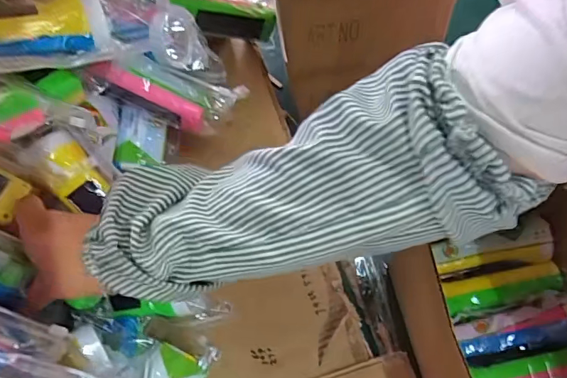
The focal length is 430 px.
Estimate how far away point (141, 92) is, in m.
0.44
